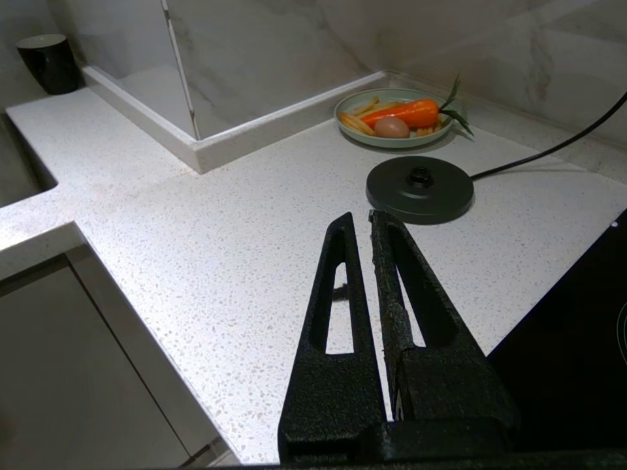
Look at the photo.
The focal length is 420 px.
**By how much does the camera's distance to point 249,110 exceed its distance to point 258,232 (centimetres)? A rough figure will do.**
12

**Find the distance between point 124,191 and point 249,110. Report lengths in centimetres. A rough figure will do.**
21

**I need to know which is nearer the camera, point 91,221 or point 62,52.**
point 91,221

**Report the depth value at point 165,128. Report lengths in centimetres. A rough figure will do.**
65

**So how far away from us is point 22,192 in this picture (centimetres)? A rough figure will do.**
92

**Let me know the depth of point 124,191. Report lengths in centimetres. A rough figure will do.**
60

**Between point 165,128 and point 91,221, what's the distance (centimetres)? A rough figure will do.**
18

